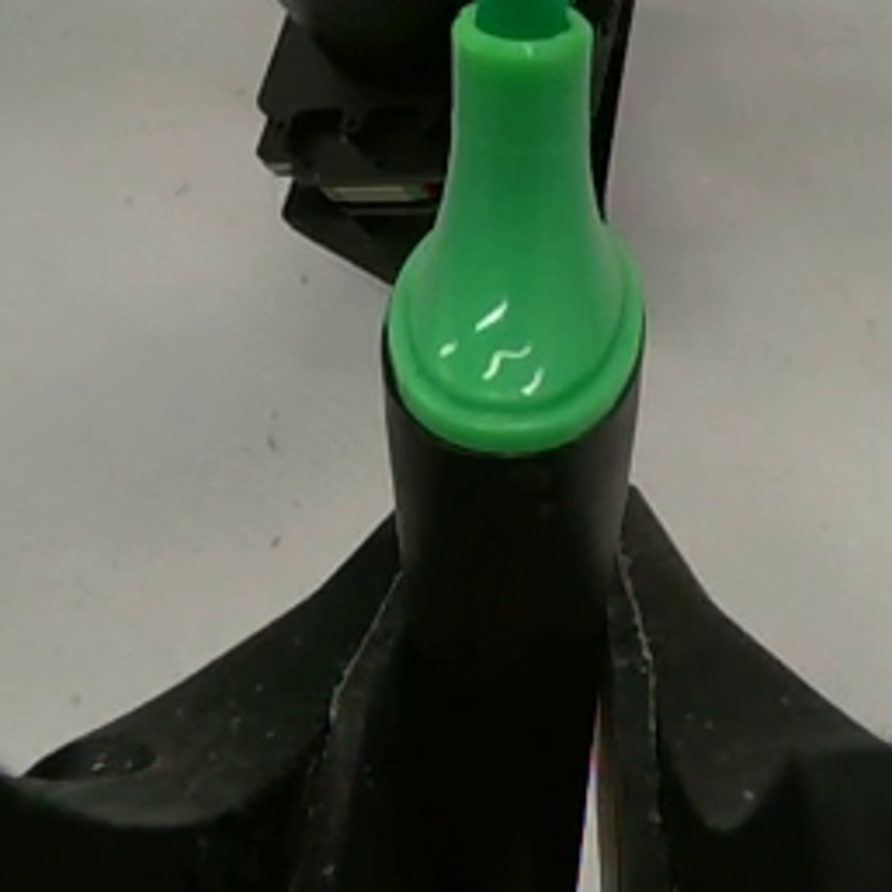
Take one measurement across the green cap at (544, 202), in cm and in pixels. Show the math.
True size ≈ 2.6 cm
Opposite edges: (488, 449), (585, 22)
Apparent size = sqrt((585 - 488)^2 + (449 - 22)^2) = 438 px
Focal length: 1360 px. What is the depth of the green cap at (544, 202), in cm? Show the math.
Distance = focal length * true size / apparent size = 1360 * 2.6 / 438 = 8.1 cm
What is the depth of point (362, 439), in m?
0.387
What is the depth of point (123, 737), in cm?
8.0
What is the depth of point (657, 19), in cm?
45.5
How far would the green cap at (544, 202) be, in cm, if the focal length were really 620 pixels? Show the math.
Distance = focal length * true size / apparent size = 620 * 2.6 / 438 = 3.7 cm
